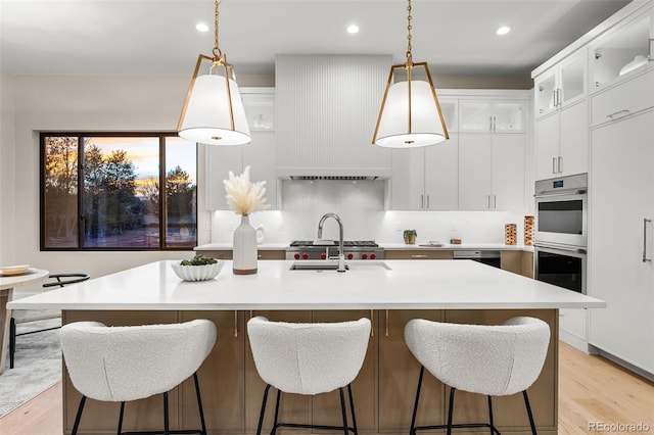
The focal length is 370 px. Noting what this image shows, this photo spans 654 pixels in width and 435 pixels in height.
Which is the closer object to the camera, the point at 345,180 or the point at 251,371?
the point at 251,371

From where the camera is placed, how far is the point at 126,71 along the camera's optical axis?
4.53m

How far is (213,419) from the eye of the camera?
1856 millimetres

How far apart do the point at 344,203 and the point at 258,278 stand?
2.71m

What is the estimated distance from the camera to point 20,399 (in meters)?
2.44

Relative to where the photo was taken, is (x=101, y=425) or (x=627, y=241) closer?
(x=101, y=425)

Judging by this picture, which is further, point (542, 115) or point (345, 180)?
point (345, 180)

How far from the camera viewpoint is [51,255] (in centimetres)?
469

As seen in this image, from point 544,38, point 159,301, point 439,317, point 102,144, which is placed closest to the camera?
point 159,301

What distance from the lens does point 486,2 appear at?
10.1 feet

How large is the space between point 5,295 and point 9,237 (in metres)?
2.33

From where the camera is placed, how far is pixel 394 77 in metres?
4.38

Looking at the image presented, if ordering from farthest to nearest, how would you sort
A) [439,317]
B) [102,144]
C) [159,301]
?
[102,144]
[439,317]
[159,301]

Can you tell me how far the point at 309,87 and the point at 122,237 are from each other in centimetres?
304

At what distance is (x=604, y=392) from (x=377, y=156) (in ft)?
9.23

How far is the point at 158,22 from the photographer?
3.39 m

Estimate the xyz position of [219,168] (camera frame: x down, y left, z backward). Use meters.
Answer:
(-0.56, 1.25, -4.31)

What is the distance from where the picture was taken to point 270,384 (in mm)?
1459

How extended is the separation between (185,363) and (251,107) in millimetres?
3494

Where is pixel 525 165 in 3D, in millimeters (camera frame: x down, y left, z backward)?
(-612, -2357, -4402)

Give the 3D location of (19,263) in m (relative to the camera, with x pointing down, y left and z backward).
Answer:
(0.58, 3.83, -4.63)

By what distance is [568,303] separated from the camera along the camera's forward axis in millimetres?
1512

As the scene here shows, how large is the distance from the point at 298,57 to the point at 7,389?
12.6ft
